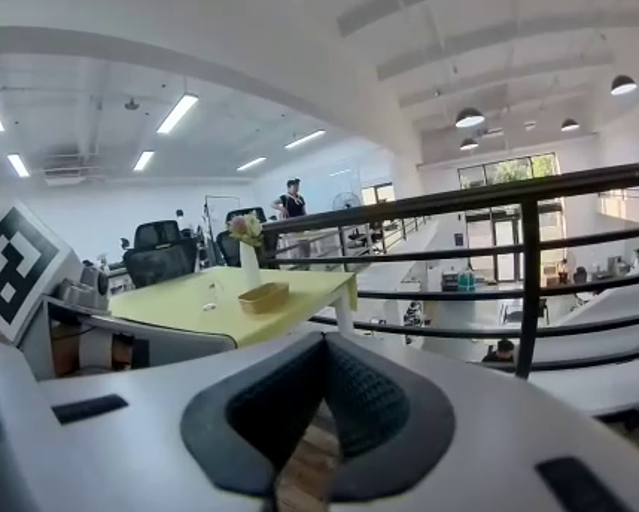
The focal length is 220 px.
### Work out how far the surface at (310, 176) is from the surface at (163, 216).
4.14 m

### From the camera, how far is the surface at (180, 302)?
0.86 m

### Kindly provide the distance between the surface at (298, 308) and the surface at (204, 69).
1.72 m

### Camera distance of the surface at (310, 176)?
5.95 m

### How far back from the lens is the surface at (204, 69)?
1.16 m

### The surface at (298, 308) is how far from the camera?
0.68 m

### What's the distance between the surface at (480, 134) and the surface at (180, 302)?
6.95 m

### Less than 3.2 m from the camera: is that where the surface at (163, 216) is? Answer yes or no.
No

